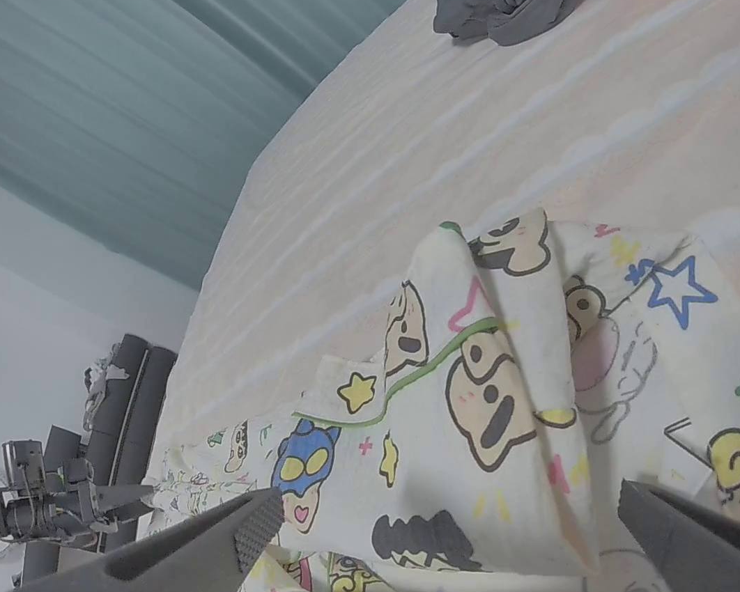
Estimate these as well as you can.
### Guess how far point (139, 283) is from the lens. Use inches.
83.9 in

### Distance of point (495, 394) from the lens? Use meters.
0.096 m

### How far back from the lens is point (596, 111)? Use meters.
0.160 m

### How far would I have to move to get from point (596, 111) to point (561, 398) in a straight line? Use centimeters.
16.4 cm

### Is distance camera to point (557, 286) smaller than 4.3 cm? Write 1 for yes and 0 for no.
0

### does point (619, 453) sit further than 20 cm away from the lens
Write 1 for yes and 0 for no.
0

